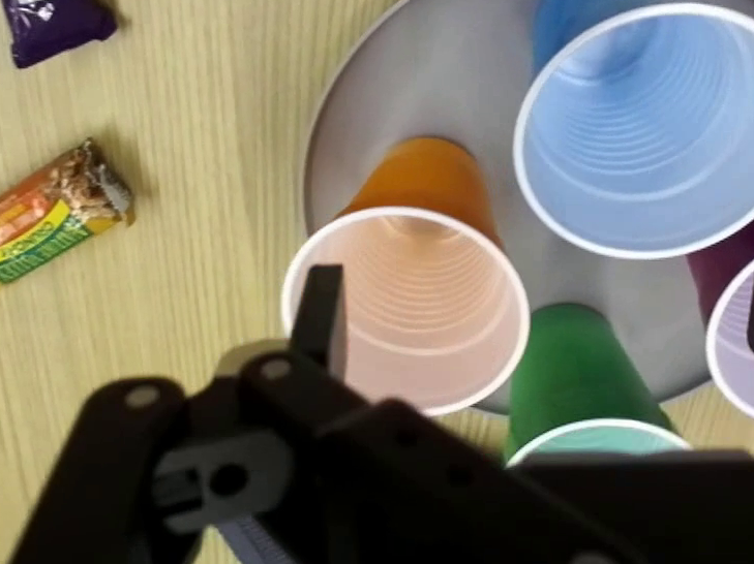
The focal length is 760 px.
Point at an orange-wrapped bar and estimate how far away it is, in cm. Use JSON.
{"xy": [32, 219], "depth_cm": 39.0}
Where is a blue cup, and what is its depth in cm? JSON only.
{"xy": [659, 141], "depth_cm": 31.2}
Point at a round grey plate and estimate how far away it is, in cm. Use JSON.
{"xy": [401, 81], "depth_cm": 36.4}
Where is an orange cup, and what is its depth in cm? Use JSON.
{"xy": [412, 318], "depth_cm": 32.9}
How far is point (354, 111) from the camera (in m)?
0.373
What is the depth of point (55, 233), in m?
0.393
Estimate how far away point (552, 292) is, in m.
0.407
